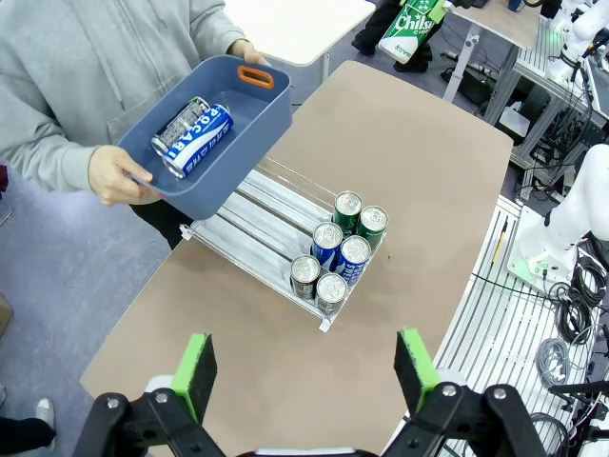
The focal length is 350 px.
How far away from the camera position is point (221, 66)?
575mm

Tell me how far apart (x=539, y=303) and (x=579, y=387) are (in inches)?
12.31

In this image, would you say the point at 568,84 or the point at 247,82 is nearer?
the point at 247,82

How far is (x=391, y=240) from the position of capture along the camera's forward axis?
2.449 feet

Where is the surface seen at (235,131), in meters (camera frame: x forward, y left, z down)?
(0.580, 0.125, -0.175)

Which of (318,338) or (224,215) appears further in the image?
(224,215)

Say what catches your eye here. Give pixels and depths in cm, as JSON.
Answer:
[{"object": "dispenser", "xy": [248, 225], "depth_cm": 74.9}]

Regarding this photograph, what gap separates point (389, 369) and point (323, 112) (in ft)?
2.22

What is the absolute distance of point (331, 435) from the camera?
1.861 feet

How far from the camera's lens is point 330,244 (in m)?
0.58

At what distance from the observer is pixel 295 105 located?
7.217 ft

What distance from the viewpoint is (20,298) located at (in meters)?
1.51

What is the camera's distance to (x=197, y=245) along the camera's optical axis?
0.73 m

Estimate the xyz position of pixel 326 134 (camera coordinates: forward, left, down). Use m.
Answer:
(0.876, -0.053, -0.252)

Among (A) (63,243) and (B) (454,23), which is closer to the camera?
(A) (63,243)

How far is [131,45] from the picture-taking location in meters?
0.49

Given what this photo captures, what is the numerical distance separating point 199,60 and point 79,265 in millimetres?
1532

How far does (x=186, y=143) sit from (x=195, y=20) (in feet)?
1.14
